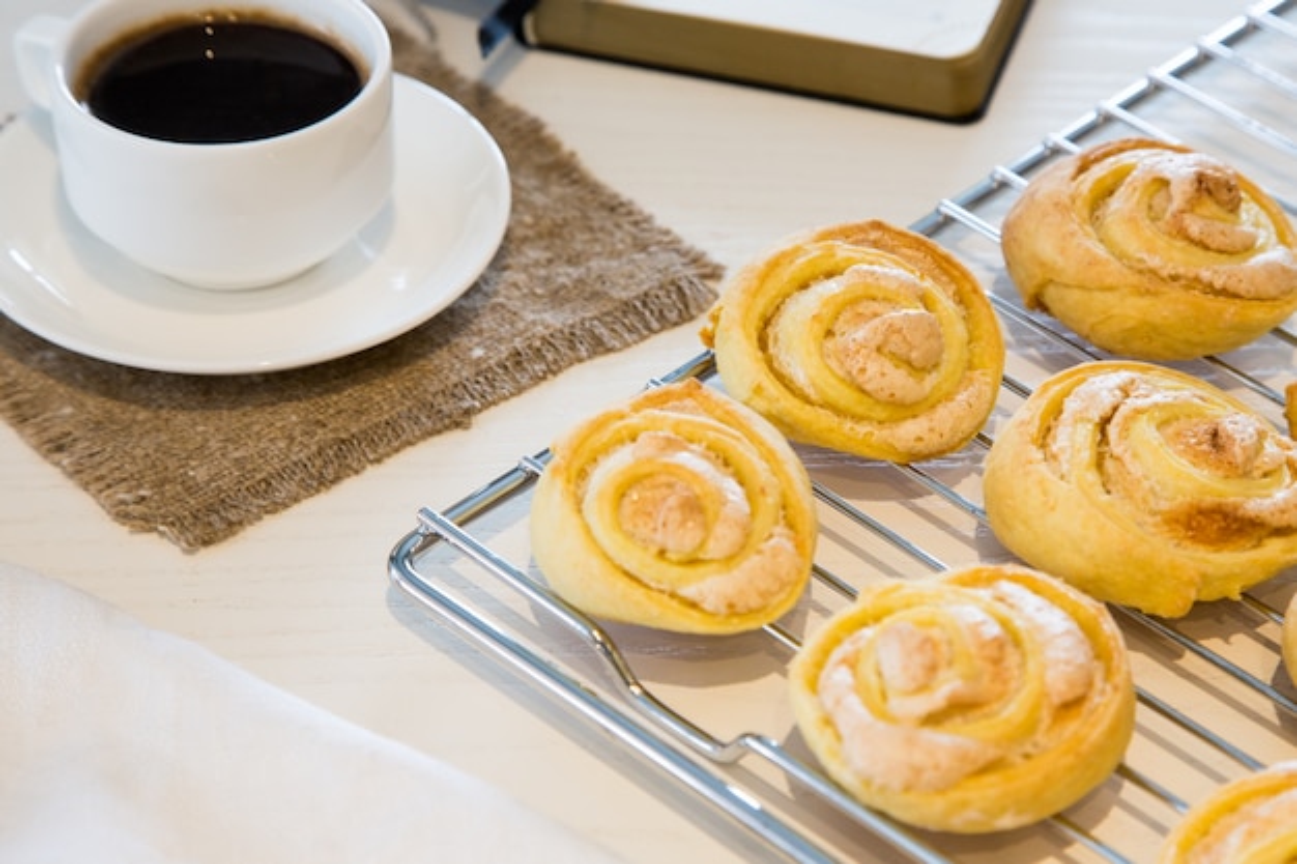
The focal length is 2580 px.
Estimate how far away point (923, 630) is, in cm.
55.2
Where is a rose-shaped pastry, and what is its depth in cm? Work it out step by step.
Location: (968, 699)
Edge pixels: (794, 703), (1130, 695)
Size in pixels = sqrt((1130 - 794)^2 + (703 - 695)^2) = 336 px
Physical size ≈ 7.1 cm
Distance from the camera = focal length * physical size / size in pixels = 2580 * 7.1 / 336 = 54.5 cm
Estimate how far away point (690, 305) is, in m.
0.71
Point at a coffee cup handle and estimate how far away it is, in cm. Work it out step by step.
Location: (38, 56)
Edge pixels: (36, 102), (42, 15)
Size in pixels = sqrt((42 - 36)^2 + (102 - 15)^2) = 87 px
Physical size ≈ 2.3 cm
Distance from the camera = focal length * physical size / size in pixels = 2580 * 2.3 / 87 = 68.2 cm
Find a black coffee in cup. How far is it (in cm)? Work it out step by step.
Location: (218, 79)
Edge pixels: (77, 83), (361, 73)
Size in pixels = sqrt((361 - 77)^2 + (83 - 73)^2) = 284 px
Physical size ≈ 7.4 cm
Distance from the camera = focal length * physical size / size in pixels = 2580 * 7.4 / 284 = 67.2 cm
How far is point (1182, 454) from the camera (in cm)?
60.2
